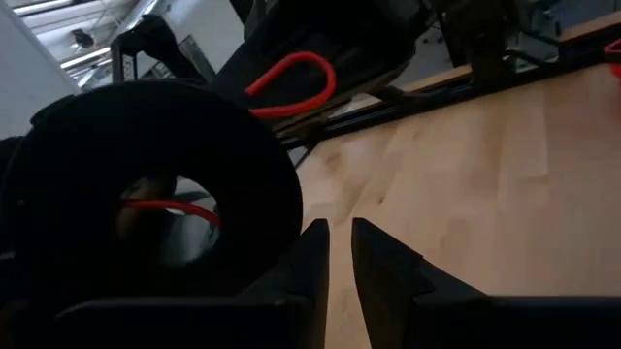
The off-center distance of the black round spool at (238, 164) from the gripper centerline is 3.0cm left.
